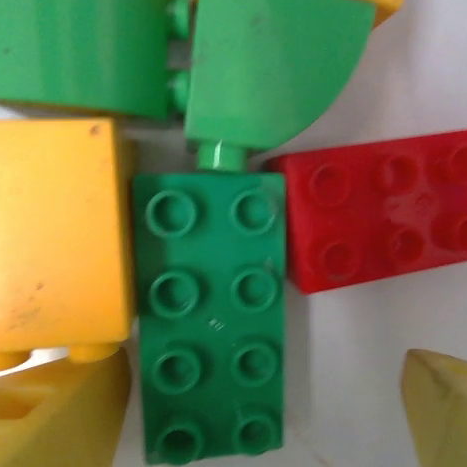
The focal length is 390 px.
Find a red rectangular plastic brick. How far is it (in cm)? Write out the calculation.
Position in the image: (393, 207)
Edge pixels: (401, 140), (426, 268)
Size in pixels = √((426 − 401)² + (268 − 140)²) = 130 px
Actual size ≈ 3.0 cm
Depth = focal length × actual size / size in pixels = 390 × 3.0 / 130 = 9.0 cm
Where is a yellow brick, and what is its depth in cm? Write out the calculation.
Position in the image: (37, 274)
Edge pixels: (35, 121), (38, 347)
Size in pixels = √((38 − 35)² + (347 − 121)²) = 226 px
Actual size ≈ 3.8 cm
Depth = focal length × actual size / size in pixels = 390 × 3.8 / 226 = 6.6 cm
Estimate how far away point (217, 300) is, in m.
0.083
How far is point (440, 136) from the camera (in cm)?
8.8
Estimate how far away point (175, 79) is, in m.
0.079
